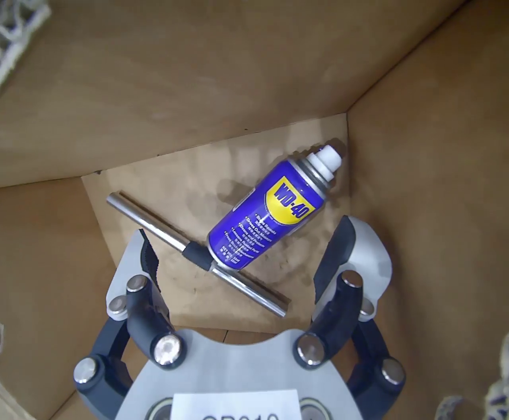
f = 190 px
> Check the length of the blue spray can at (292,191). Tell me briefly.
Around 4.7 inches, longest side.
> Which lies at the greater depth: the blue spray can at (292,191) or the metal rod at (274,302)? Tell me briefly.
The farther one is the metal rod.
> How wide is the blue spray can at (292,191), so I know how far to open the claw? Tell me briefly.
Somewhere near 1.7 inches.
